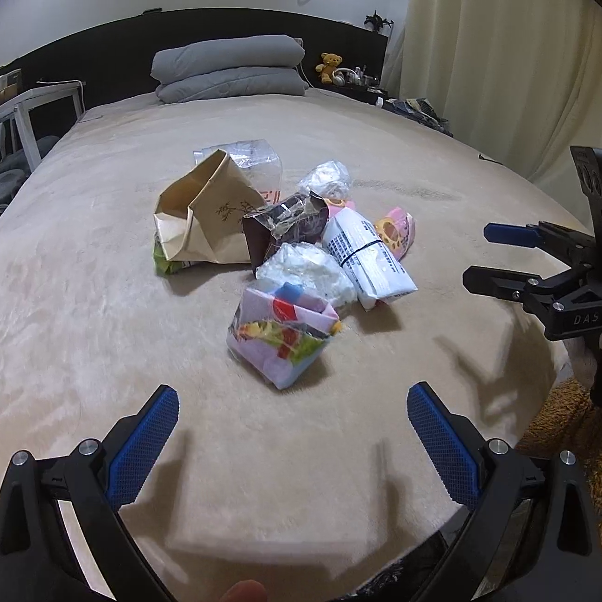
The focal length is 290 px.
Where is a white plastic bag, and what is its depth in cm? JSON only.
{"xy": [304, 264], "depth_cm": 16.3}
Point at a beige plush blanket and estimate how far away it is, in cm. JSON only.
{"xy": [304, 487], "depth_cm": 12.2}
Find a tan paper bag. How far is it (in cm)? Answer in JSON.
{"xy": [199, 212], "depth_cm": 17.6}
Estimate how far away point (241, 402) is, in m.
0.146
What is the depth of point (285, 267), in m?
0.162
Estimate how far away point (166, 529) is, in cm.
9.5
